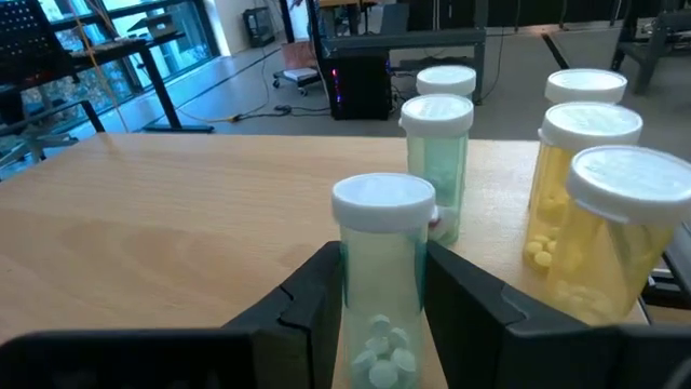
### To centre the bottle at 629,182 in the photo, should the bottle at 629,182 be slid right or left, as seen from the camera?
Left.

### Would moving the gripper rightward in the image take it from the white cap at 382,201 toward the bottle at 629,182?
Yes.

